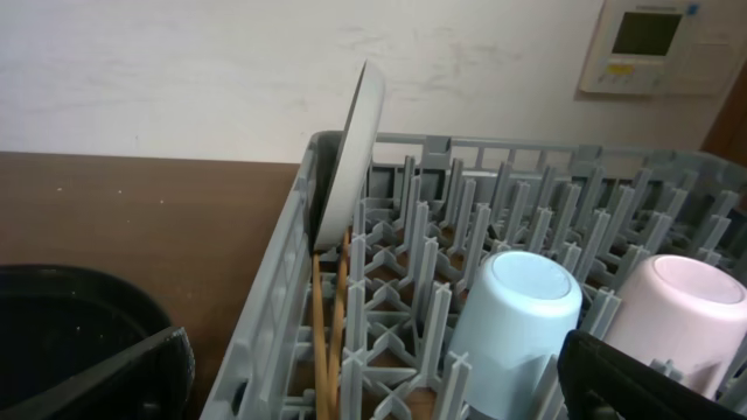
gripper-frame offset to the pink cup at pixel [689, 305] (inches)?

The fingertips will meet the pink cup at pixel [689, 305] after a gripper-frame move of 7.1 inches right, 2.6 inches down and 4.0 inches forward.

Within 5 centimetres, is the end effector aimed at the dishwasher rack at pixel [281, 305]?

no

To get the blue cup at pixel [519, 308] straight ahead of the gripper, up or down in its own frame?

In the gripper frame, pointing straight at the blue cup at pixel [519, 308] requires the gripper to move down.

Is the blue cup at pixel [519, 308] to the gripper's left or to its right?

Compared with the jaws, the blue cup at pixel [519, 308] is off to the right.

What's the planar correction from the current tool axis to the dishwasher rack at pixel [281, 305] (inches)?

To center the dishwasher rack at pixel [281, 305] on the tool axis, the gripper moves 2.3 inches left and 3.6 inches down.

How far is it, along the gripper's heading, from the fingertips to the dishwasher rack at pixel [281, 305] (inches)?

Along the gripper's pointing direction, the dishwasher rack at pixel [281, 305] lies ahead of the fingertips by 5.1 inches.

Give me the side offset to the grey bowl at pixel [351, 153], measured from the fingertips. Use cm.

The left-right offset of the grey bowl at pixel [351, 153] with respect to the end effector is 1.5 centimetres left.

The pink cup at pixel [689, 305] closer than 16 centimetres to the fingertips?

no

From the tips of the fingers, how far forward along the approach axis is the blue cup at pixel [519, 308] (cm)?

Along the tool axis, the blue cup at pixel [519, 308] sits beyond the tool tip by 9.1 centimetres.

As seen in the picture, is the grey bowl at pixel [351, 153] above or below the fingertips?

The grey bowl at pixel [351, 153] appears above the fingertips in the picture.

